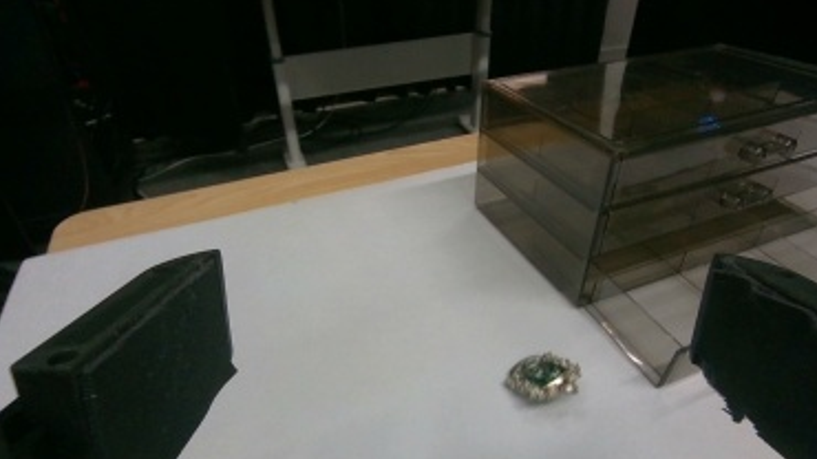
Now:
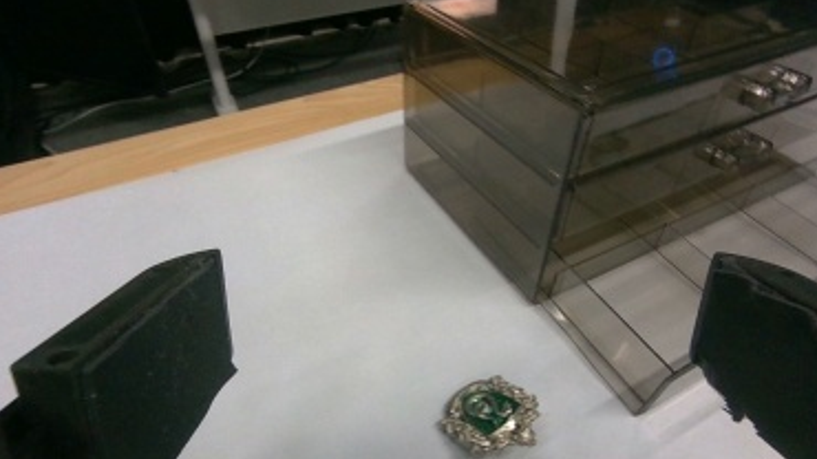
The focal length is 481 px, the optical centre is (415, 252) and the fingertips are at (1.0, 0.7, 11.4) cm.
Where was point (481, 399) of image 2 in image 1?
[536, 366]
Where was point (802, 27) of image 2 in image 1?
[799, 101]
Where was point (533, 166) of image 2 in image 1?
[579, 199]
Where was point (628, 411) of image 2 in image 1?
[651, 384]
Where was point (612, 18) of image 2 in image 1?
[643, 95]
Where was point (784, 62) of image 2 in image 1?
[774, 128]
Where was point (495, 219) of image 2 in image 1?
[550, 244]
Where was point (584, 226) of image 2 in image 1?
[618, 245]
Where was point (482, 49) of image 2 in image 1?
[542, 116]
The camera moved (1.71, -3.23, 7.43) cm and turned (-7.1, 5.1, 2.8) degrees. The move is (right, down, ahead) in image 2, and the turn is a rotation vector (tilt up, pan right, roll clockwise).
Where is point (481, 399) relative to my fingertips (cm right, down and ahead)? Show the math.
Same point in image 1: (536, 366)
Lens distortion: small
Corrected for the turn = (536, 366) rotated by (7.1, -5.1, -2.8) degrees = (493, 298)
Disparity in y = 298 - 399 = -101 px
Pixels from centre = 298 - 252 = 46 px
Depth = (focal length × move down - pixels from centre × move ahead) / disparity = (481 × (-3.23) - 46 × 7.43) / (-101) = (-1553.63 - 341.78) / (-101) = -1895.41 / (-101) = 18.8 cm
Right of the camera = (x - centre x) × depth / focal length = (481 - 415) × 18.8 / 481 = 2.6 cm
Down from the camera = (y - centre y) × depth / focal length = (399 - 252) × 18.8 / 481 = 5.7 cm
Offset = (right, down, depth) - fingertips = (2.6, 5.7, 18.8) - (1.0, 0.7, 11.4) = (1.6, 5.0, 7.4) cm
Is that point where the fingertips would close? no
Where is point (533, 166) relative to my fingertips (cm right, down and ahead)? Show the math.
Same point in image 1: (579, 199)
Lens distortion: small
Corrected for the turn = (579, 199) rotated by (7.1, -5.1, -2.8) degrees = (531, 133)
Disparity in y = 133 - 166 = -33 px
Pixels from centre = 133 - 252 = -119 px
Depth = (focal length × move down - pixels from centre × move ahead) / disparity = (481 × (-3.23) - (-119) × 7.43) / (-33) = (-1553.63 - (-884.17)) / (-33) = -669.46 / (-33) = 20.3 cm
Right of the camera = (x - centre x) × depth / focal length = (533 - 415) × 20.3 / 481 = 5.0 cm
Down from the camera = (y - centre y) × depth / focal length = (166 - 252) × 20.3 / 481 = -3.6 cm
Offset = (right, down, depth) - fingertips = (5.0, -3.6, 20.3) - (1.0, 0.7, 11.4) = (4.0, -4.3, 8.9) cm
Is that point where the fingertips would close? no
